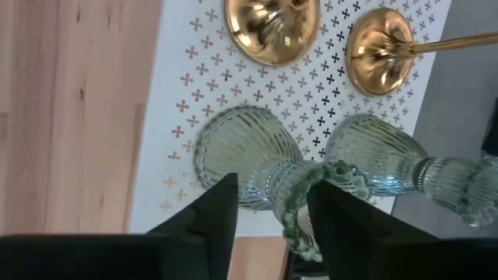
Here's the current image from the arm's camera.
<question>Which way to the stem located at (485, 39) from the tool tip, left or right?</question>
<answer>right</answer>
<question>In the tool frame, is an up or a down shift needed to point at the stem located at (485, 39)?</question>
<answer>up</answer>
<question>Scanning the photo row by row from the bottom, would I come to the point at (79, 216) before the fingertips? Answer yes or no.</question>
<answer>yes</answer>
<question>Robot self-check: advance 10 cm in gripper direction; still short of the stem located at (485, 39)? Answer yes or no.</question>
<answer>no</answer>
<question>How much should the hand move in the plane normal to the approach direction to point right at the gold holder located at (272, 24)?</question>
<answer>right by 0.4 cm / up by 6.8 cm</answer>
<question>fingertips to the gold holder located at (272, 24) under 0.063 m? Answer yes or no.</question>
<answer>no</answer>
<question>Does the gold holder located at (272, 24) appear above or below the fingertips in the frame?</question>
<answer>above</answer>
